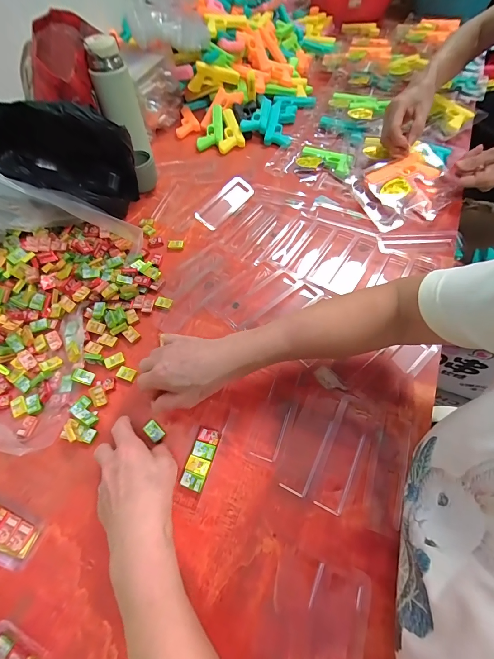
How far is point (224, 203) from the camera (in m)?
0.58
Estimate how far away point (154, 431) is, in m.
0.38
